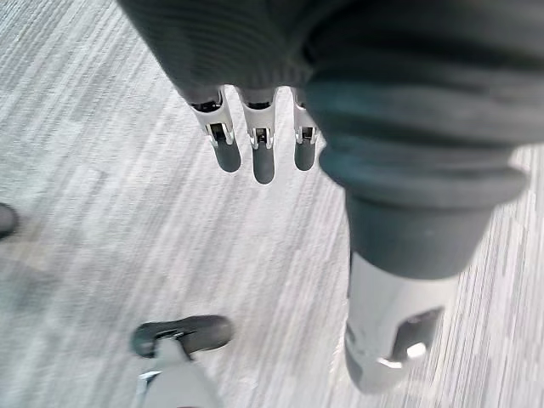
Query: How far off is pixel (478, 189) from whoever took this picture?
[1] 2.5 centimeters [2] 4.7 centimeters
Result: 2
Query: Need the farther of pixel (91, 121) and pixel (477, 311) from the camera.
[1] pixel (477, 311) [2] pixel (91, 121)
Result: 1
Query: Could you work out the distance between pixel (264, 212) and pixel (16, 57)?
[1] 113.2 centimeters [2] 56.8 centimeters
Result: 2
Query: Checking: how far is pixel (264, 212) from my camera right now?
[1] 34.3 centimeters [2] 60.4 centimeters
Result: 2
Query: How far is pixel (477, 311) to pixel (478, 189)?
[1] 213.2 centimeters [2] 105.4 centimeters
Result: 2
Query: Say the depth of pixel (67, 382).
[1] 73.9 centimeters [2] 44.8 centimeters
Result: 2
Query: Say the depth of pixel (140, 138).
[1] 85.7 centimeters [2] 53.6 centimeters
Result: 2
